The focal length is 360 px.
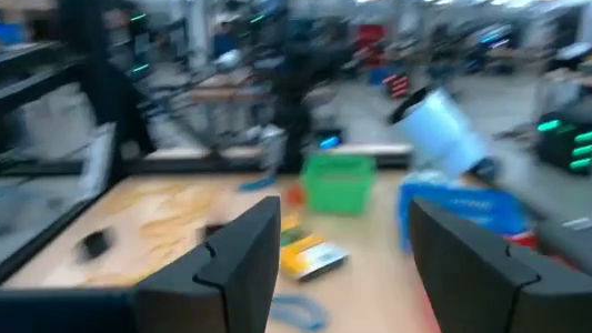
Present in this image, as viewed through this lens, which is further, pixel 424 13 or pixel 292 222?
pixel 424 13

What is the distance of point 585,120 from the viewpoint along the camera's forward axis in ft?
9.303

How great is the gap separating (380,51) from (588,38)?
7.378ft

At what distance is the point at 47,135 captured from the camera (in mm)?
3788

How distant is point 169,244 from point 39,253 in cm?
16.5

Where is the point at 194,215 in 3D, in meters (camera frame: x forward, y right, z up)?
(0.590, -0.161, -0.078)

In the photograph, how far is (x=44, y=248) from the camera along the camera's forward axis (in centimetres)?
50.8

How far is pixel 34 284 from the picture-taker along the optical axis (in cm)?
43.2

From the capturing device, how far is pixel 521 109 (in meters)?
4.322

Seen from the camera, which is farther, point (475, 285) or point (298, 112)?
point (298, 112)

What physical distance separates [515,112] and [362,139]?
2345 mm

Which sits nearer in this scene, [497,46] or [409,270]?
[409,270]

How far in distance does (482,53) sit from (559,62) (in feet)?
4.829

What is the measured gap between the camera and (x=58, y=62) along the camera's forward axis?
705mm

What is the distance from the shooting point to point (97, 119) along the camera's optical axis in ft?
2.331

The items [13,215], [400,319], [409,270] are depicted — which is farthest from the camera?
[13,215]

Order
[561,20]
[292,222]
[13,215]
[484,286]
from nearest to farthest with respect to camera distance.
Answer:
[484,286] → [292,222] → [13,215] → [561,20]

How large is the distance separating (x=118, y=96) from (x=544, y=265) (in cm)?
76.3

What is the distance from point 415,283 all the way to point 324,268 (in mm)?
107

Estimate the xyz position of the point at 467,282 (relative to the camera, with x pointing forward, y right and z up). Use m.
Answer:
(0.074, 0.036, -0.024)

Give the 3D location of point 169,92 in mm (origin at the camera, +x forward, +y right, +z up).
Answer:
(2029, -702, 413)

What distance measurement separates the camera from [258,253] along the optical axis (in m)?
0.078

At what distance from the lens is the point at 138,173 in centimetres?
76.2
